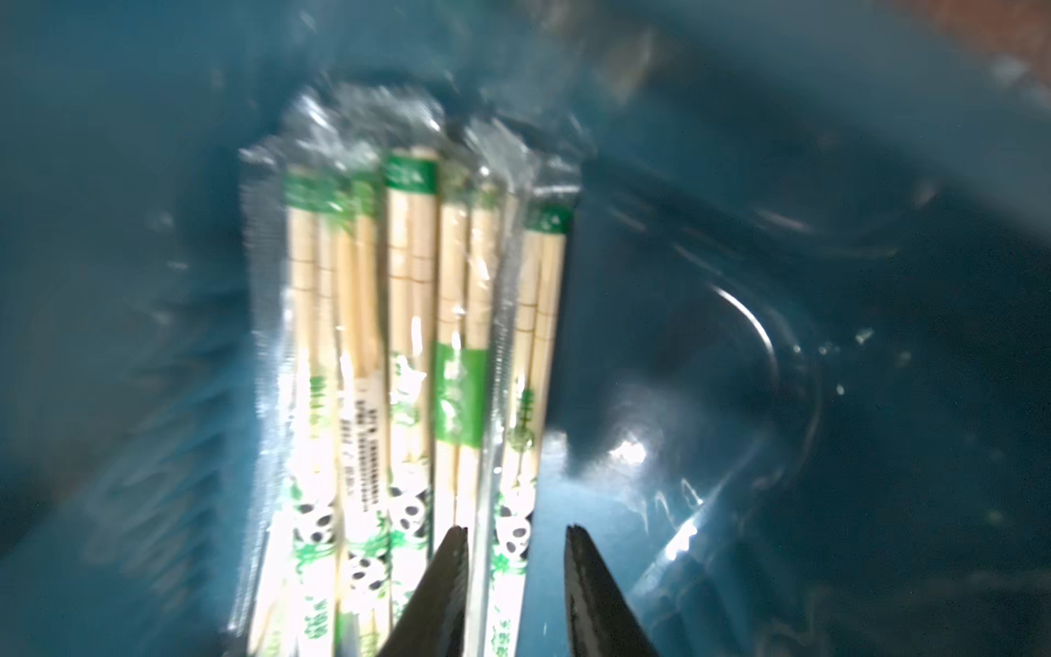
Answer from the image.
Q1. Tell me how wide the green label at 461,366 is.
A1. approx. 1.2 cm

Q2. Sanity check: how long is the green label at 461,366 really?
A2. approx. 2.5 cm

